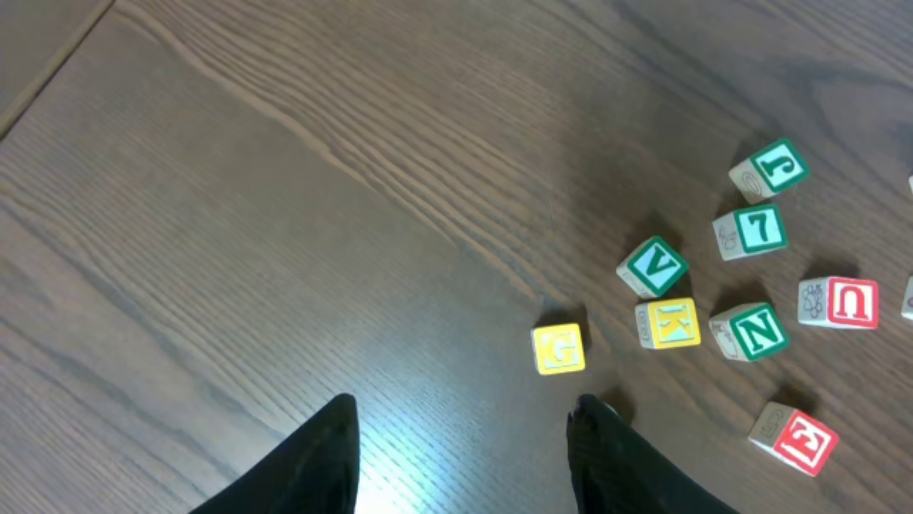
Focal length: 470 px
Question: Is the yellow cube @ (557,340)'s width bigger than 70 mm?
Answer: No

